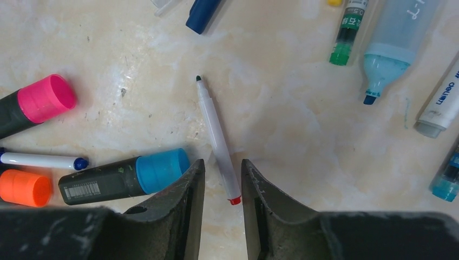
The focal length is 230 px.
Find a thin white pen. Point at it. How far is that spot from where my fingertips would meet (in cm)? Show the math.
Where the fingertips would meet: at (223, 164), depth: about 14.9 cm
Thin white pen: at (206, 103), depth: about 14.8 cm
Ahead = object depth - fingertip depth = 14.8 - 14.9 = -0.1 cm
Right of the fingertips: about -1.1 cm
Down from the fingertips: about -3.8 cm
Distance = sqrt(ahead^2 + right^2 + down^2) = sqrt((-0.1)^2 + (-1.1)^2 + (-3.8)^2) = 4.0 cm
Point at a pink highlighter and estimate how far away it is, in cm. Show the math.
Location: (45, 99)
Edge pixels: (24, 88), (40, 123)
Apparent span = sqrt((40 - 24)^2 + (123 - 88)^2) = 38 px
Real span: about 2.6 cm
Depth = focal length * real span / apparent span = 230 * 2.6 / 38 = 15.7 cm
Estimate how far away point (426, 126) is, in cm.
12.6
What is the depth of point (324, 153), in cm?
14.6
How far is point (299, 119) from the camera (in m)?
0.14
